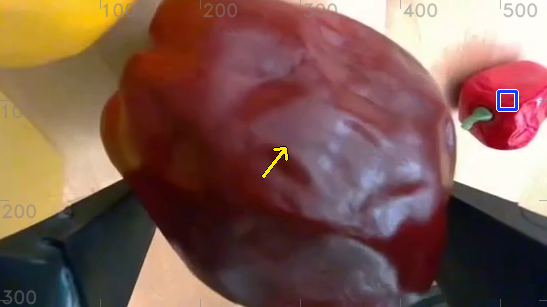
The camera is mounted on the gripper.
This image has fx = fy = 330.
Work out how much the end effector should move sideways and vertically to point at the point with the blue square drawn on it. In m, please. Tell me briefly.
Move the gripper 0.088 m right and 0.022 m up.
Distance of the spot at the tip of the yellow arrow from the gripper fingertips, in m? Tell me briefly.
About 0.049 m.
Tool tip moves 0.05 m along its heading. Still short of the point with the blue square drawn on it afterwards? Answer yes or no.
No
